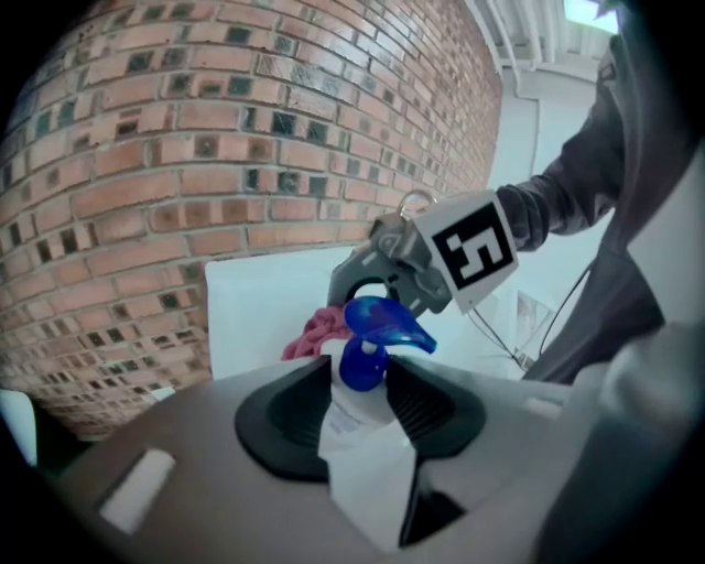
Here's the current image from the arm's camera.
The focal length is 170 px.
Give me the direct distance from the spot at pixel (257, 271) to the spot at pixel (260, 229). (Unit: cm) Answer in a sentence.
Answer: They're about 9.4 cm apart.
Please tell me the depth of the spot at pixel (257, 271) as seen from the camera. (Unit: cm) Answer in a sentence.
Answer: The depth is 34.0 cm.
Which object, the spot at pixel (230, 173) or the spot at pixel (249, 218), has more distance to the camera? Tell me briefly.
Answer: The spot at pixel (249, 218), by depth.
Which has more distance from the camera: the spot at pixel (436, 226) or the spot at pixel (357, 267)? Answer in a sentence.
Answer: That would be the spot at pixel (357, 267).
quick q: the spot at pixel (260, 229) farther from cam than the spot at pixel (455, 261)?
Answer: yes
Quick check: how far is the spot at pixel (436, 226) from the spot at pixel (357, 267) in cm? Tell me briefly.
Answer: About 7.5 cm apart.
